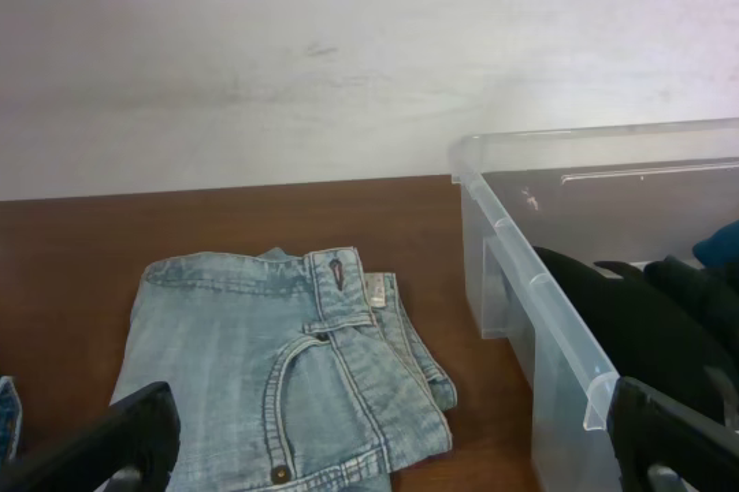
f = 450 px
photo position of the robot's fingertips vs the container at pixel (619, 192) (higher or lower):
lower
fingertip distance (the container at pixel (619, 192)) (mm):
349
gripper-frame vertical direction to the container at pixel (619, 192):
down
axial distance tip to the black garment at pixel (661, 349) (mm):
123
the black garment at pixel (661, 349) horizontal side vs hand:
right
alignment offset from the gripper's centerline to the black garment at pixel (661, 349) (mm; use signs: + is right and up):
[146, -85]
